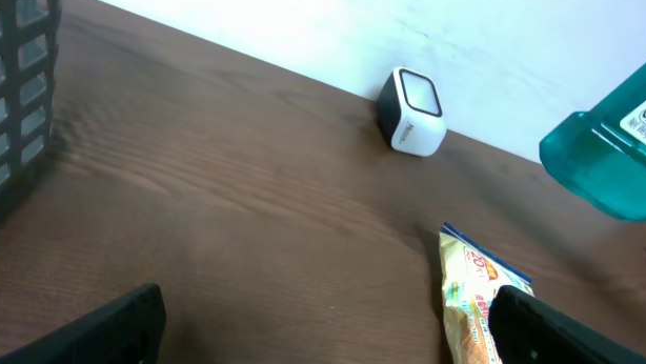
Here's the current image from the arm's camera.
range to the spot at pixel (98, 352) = 6.9 centimetres
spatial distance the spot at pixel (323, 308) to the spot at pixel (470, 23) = 52.4 centimetres
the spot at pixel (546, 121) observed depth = 69.3 centimetres
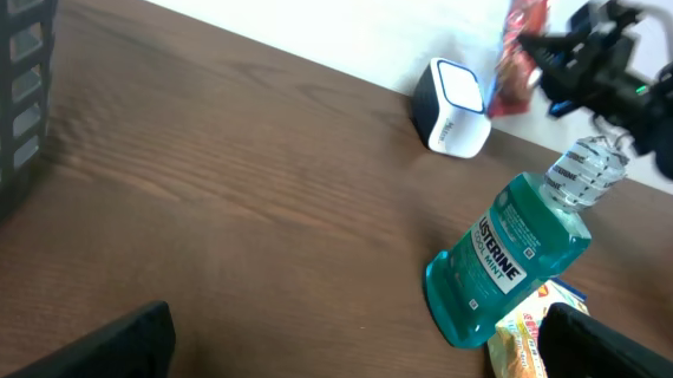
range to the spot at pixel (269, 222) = 32.0 centimetres
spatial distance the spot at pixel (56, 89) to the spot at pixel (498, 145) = 58.6 centimetres
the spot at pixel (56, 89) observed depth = 34.4 centimetres
